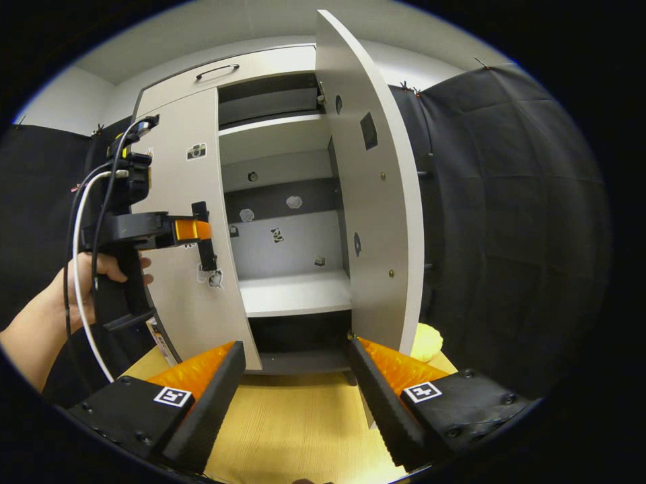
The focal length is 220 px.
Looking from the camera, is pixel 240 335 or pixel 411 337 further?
pixel 240 335

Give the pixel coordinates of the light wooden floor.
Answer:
(278, 430)

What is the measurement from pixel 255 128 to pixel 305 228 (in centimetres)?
32.5

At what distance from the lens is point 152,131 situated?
25.1cm

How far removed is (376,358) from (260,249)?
20.55 inches

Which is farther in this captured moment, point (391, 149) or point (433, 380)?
point (391, 149)

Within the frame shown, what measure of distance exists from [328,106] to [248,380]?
72.6cm

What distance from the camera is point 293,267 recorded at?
1.973ft

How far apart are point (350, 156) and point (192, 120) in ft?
0.932

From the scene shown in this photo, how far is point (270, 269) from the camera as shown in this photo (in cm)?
59.8

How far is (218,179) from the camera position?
29.9 cm

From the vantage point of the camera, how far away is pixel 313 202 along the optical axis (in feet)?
1.897

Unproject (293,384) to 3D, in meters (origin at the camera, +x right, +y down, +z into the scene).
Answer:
(-0.061, 0.411, 0.434)

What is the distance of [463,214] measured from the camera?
2.468ft

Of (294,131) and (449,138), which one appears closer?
(294,131)

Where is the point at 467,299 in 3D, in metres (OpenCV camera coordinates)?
(0.627, 0.265, 0.739)

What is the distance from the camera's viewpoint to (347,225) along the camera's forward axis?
0.351 meters

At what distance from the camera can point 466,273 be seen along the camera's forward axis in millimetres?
746
